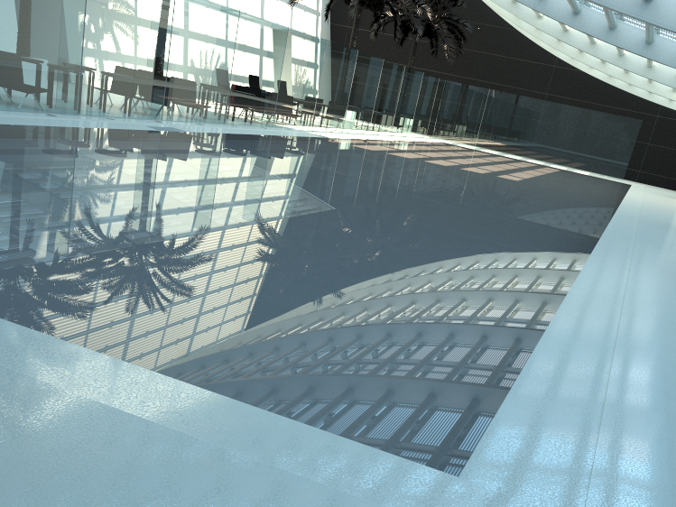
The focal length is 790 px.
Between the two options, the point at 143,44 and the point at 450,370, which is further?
the point at 143,44

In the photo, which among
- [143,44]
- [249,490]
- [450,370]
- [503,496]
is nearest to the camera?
[249,490]

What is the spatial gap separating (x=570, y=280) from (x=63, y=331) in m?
6.37

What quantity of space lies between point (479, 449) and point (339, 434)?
72 centimetres

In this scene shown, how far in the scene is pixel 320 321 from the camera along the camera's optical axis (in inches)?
215

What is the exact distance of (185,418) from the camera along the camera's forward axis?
3.46 meters

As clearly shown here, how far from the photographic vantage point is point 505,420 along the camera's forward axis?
4273mm

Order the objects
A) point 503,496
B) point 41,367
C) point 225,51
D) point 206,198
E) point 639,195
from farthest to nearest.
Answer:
point 639,195
point 225,51
point 206,198
point 41,367
point 503,496

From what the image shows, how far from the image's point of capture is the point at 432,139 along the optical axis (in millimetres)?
38644

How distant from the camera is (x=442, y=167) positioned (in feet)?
73.7

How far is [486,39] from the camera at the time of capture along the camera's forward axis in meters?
40.2

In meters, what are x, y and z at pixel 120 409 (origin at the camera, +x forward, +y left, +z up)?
(3.41, 0.96, -0.68)

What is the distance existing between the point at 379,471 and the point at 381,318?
102 inches

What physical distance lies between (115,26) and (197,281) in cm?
1150

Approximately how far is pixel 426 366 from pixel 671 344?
2.92m

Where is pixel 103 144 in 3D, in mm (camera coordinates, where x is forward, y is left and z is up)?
(12393, 3553, 1608)

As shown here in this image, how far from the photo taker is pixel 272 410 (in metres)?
3.80

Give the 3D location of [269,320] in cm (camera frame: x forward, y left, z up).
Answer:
(525, 46, -45)

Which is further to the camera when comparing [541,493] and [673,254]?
[673,254]

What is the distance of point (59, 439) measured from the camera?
2991mm

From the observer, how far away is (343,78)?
27489 millimetres

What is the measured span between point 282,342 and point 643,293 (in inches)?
220

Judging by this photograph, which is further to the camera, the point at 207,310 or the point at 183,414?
the point at 207,310
